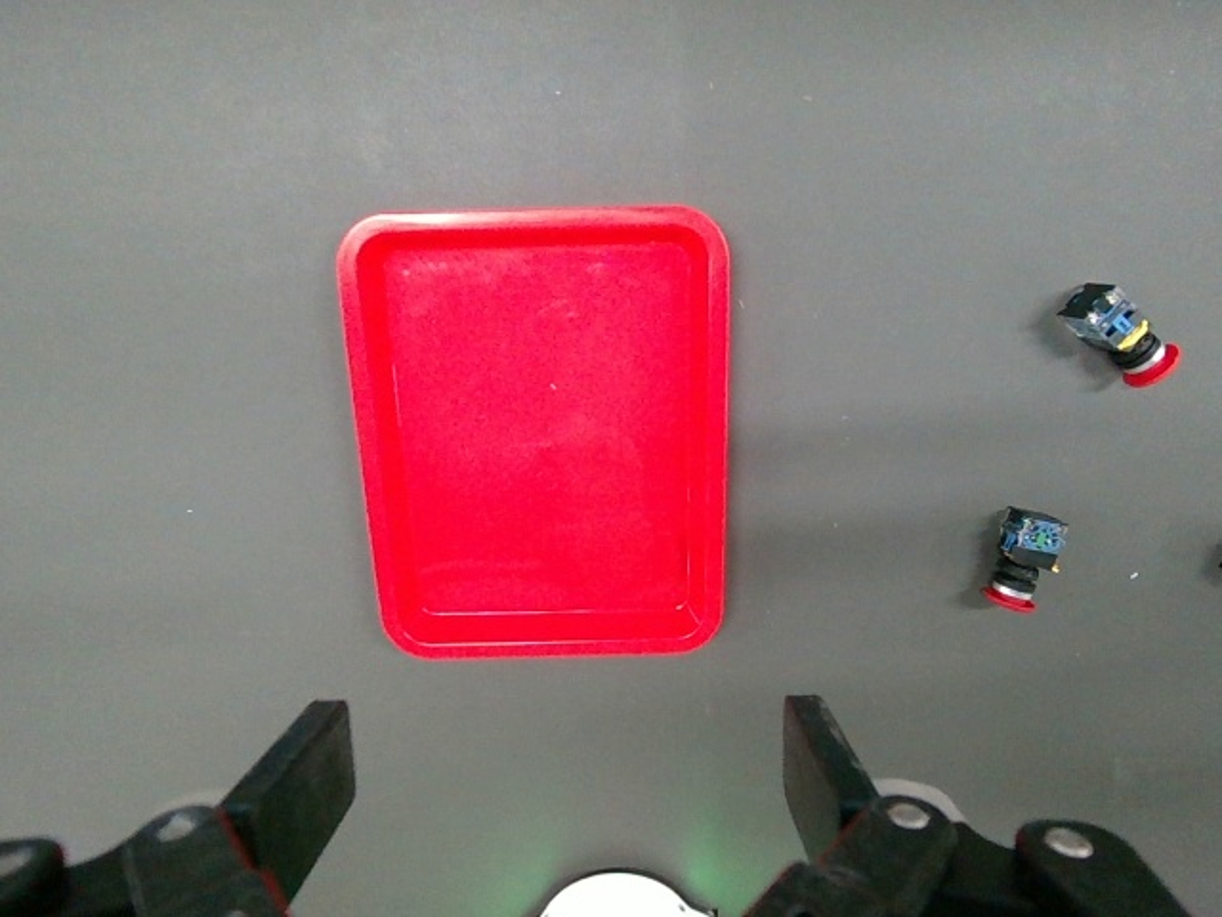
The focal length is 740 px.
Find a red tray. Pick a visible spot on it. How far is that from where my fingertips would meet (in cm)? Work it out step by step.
Where the fingertips would meet: at (570, 746), depth ≈ 16.4 cm
Red tray: at (541, 352), depth ≈ 54.1 cm
Ahead = object depth − fingertip depth = 54.1 − 16.4 = 37.7 cm
Right of the fingertips ≈ -4.5 cm
Down from the fingertips ≈ -14.6 cm
Total distance = √(ahead² + right² + down²) = √(37.7² + (-4.5)² + (-14.6)²) = 40.7 cm
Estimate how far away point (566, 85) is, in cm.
49.2
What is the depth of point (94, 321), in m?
0.532
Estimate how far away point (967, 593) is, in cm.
60.2
